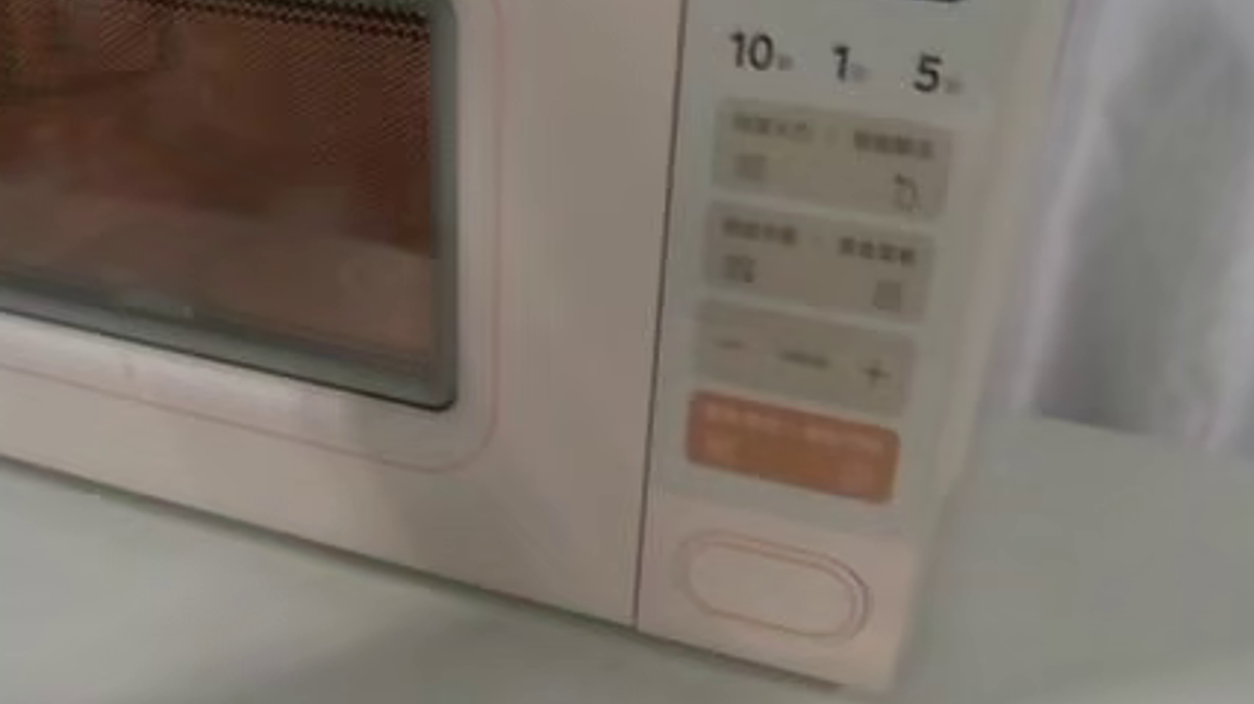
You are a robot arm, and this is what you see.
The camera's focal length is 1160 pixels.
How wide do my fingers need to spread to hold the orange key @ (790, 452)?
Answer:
2.1 cm
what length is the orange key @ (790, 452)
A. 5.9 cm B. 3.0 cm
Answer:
A
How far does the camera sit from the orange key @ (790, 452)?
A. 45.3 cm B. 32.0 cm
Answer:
B
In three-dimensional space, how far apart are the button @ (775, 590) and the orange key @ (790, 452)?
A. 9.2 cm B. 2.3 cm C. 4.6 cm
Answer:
C
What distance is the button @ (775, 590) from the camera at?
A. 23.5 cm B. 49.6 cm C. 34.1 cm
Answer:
C
